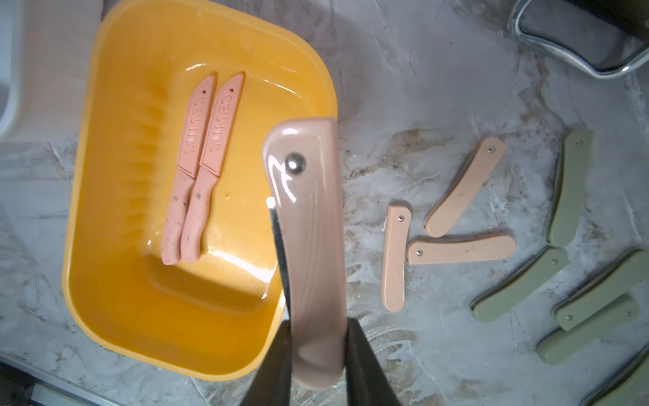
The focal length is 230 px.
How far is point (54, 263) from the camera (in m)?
0.241
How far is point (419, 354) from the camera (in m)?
0.243
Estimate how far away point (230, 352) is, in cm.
18.8
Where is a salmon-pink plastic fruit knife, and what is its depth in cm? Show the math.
Location: (194, 127)
Opposite edges: (167, 264), (204, 79)
Apparent size = sqrt((204 - 167)^2 + (264 - 79)^2) = 189 px
True size ≈ 16.4 cm
Depth = focal length * true size / apparent size = 230 * 16.4 / 189 = 20.0 cm
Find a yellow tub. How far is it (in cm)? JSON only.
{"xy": [190, 317], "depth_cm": 20.6}
